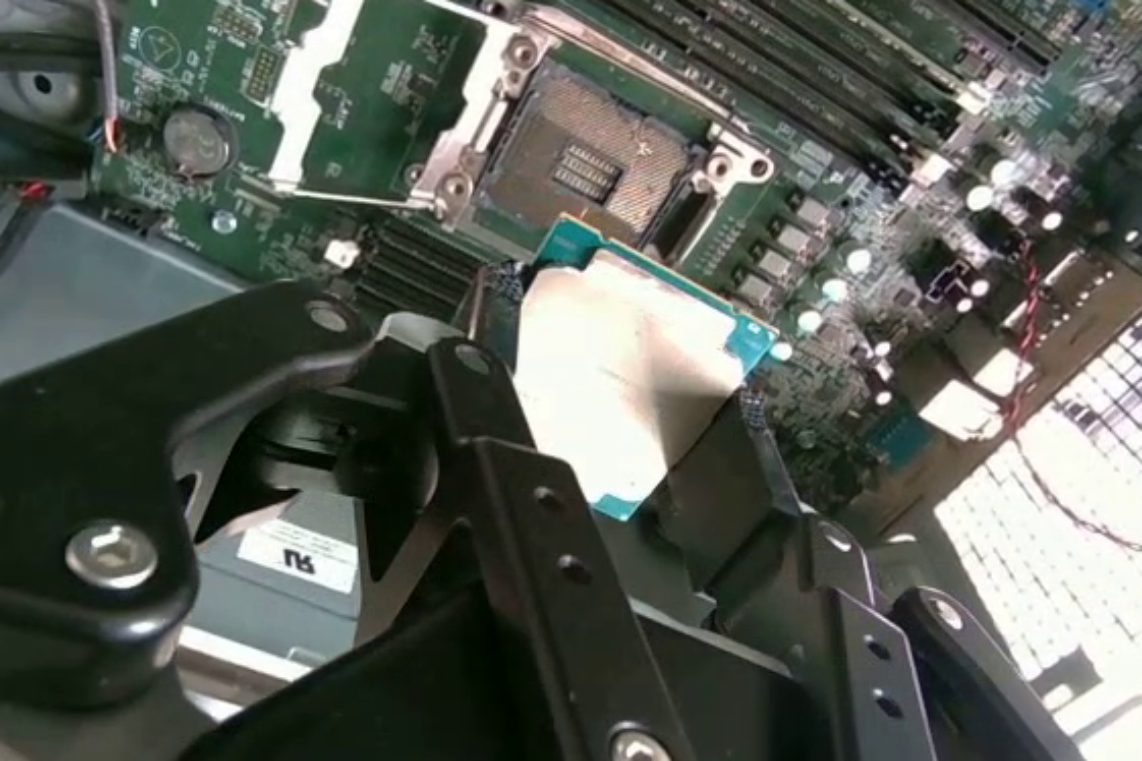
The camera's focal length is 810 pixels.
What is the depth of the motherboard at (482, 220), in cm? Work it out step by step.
Actual span ≈ 32.2 cm
Endpoints: (115, 220), (1090, 220)
Span in pixels = 1090 - 115 = 975 px
Distance = focal length × actual span / span in pixels = 810 × 32.2 / 975 = 26.8 cm
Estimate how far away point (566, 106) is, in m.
0.245
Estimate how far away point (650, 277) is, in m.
0.141
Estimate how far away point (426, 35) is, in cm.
23.8
